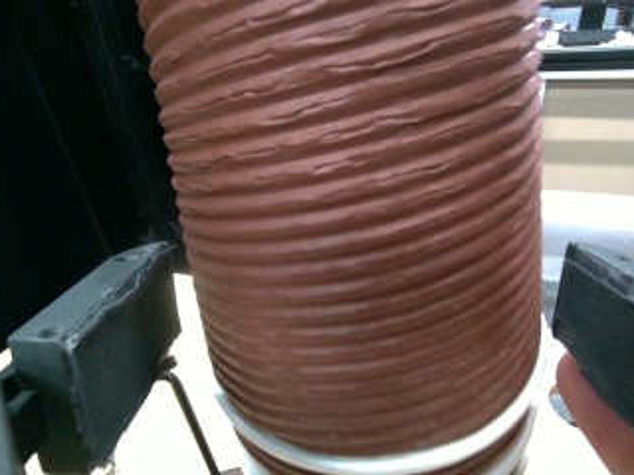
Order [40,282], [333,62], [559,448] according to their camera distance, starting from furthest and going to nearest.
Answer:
[40,282]
[559,448]
[333,62]

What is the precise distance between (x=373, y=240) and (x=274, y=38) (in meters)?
0.025

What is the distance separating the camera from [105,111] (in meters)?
1.245

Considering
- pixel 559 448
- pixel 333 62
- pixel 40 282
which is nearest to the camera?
pixel 333 62

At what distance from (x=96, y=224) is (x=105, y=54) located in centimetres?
46.6

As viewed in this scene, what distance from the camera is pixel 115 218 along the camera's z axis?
131.0 centimetres

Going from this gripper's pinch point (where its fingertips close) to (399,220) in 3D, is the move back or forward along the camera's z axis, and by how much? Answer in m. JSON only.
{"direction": "back", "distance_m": 0.061}

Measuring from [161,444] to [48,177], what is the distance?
3.284 ft

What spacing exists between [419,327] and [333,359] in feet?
0.040

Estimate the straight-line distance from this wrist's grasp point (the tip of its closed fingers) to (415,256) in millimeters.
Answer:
59

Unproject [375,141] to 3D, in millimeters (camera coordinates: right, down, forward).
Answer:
(7, -11, 49)

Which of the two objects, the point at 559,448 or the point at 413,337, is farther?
the point at 559,448

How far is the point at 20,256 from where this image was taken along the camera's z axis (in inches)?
41.73

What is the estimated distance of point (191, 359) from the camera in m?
0.424

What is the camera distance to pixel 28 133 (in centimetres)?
105.5

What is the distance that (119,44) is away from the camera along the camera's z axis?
1183mm

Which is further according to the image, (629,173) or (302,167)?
(629,173)

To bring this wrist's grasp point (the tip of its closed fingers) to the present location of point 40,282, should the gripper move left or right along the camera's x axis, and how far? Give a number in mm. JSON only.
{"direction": "left", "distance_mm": 714}

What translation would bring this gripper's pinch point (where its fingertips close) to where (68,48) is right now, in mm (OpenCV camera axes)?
(-655, -497, 1014)

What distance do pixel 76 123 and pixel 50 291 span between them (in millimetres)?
451

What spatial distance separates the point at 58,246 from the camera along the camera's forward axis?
114.7cm

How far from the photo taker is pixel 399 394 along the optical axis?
0.198 feet

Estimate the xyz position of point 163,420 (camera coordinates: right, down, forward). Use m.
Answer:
(-0.128, 0.154, 0.364)

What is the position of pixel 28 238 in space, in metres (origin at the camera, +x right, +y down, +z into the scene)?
(-0.708, 0.002, 1.074)

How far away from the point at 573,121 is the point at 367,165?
144.3cm

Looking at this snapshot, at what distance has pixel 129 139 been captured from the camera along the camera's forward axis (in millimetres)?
1268
